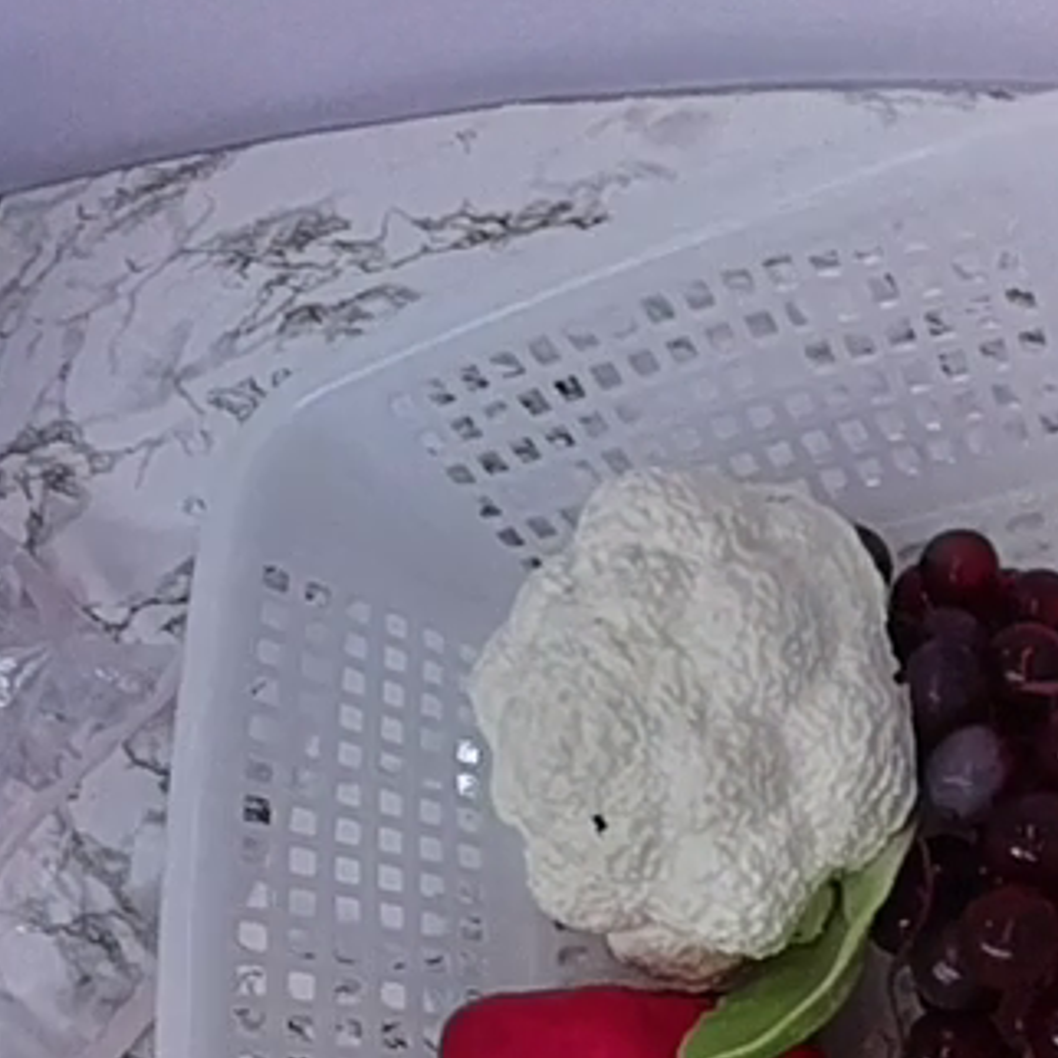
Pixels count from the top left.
> If fog creeps into the image from the bottom edge, which of the cream-white cauliflower or the green leaf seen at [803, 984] is swallowed first?
the green leaf
> Say someone nudges the green leaf straight toward the middle of the picture. Would it slide right or left?
left
> Reading the image line by line, starting at the top like a page of text, which of the green leaf or the cream-white cauliflower comes earlier?
the cream-white cauliflower
